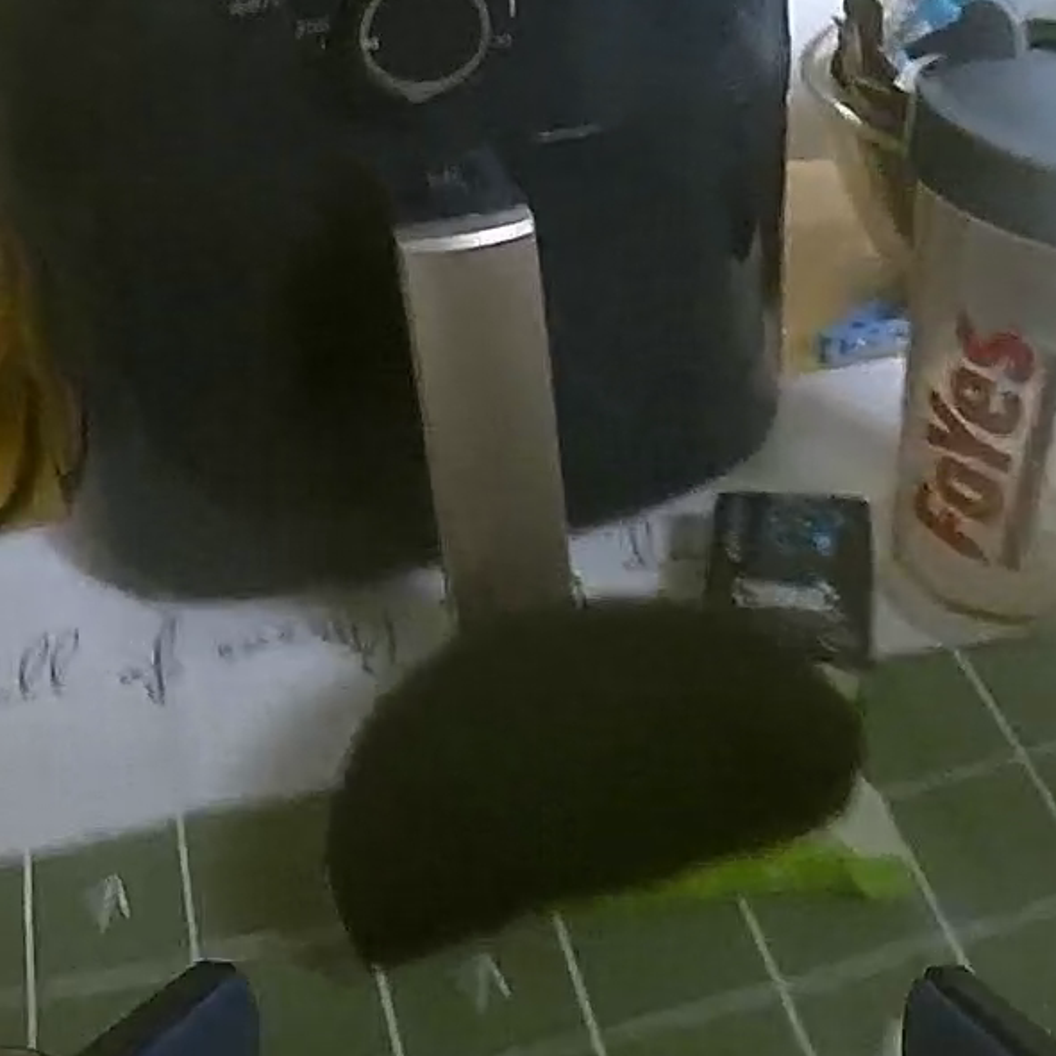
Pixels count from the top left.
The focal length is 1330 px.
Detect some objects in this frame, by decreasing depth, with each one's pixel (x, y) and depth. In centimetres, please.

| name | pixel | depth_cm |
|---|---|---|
| metal bowl | [871, 159] | 44.8 |
| small black box | [799, 563] | 38.1 |
| green packet | [862, 853] | 33.0 |
| dark brown oval object | [549, 758] | 29.4 |

